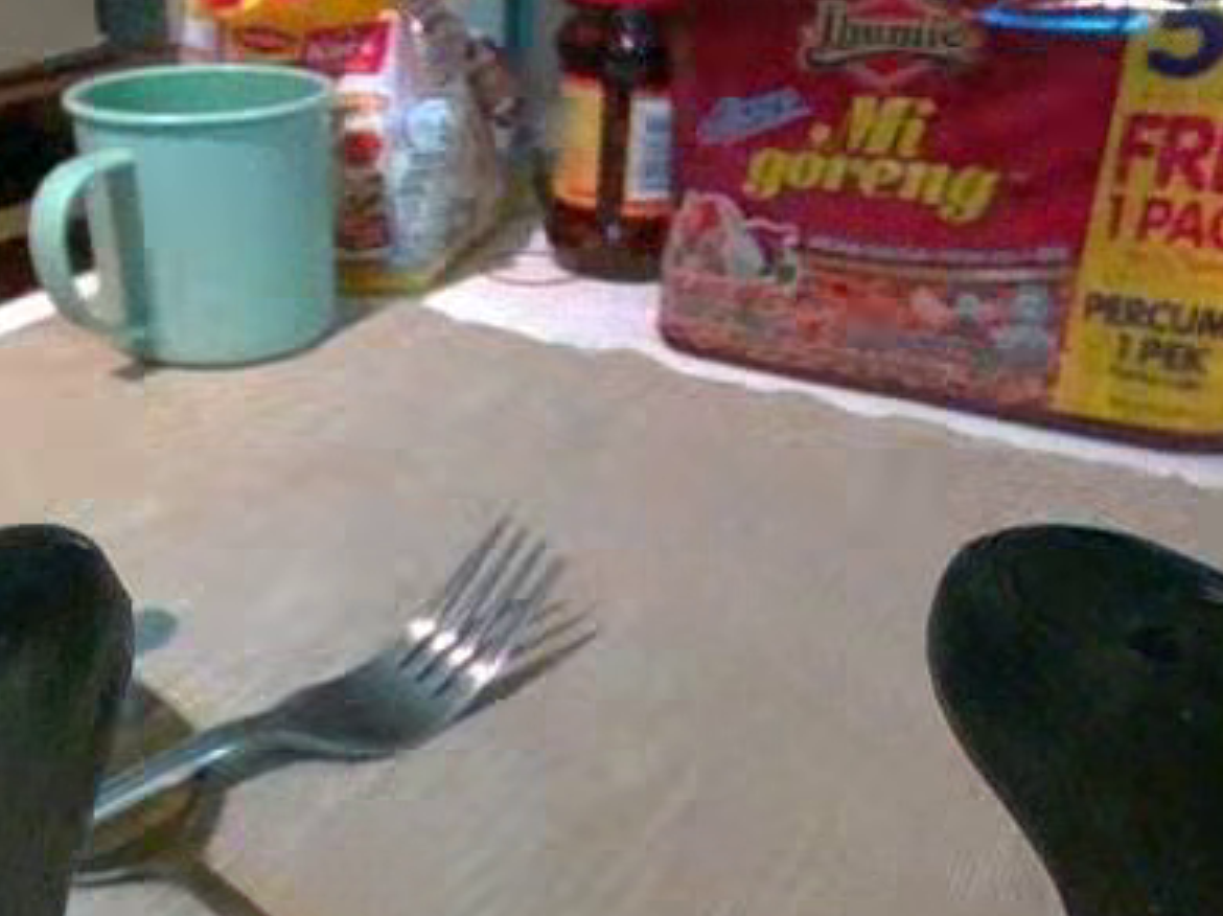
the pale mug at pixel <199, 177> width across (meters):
0.091
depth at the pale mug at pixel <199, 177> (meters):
0.366
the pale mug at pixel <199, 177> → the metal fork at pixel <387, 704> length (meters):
0.189
